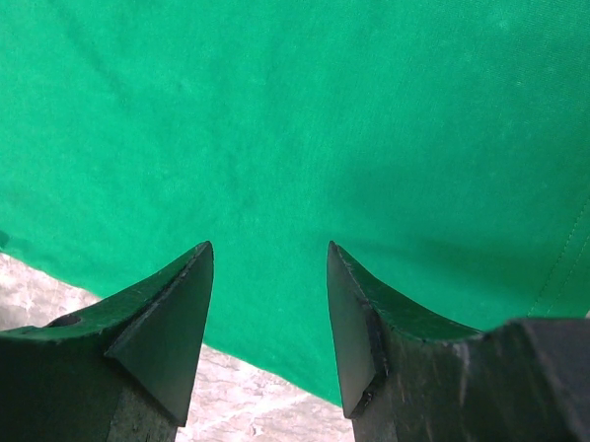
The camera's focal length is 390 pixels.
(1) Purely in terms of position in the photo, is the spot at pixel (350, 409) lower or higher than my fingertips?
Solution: lower
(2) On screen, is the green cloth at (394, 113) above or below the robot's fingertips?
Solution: above
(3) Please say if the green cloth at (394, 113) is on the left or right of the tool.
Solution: right
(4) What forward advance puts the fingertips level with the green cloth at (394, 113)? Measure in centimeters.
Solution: 6.8
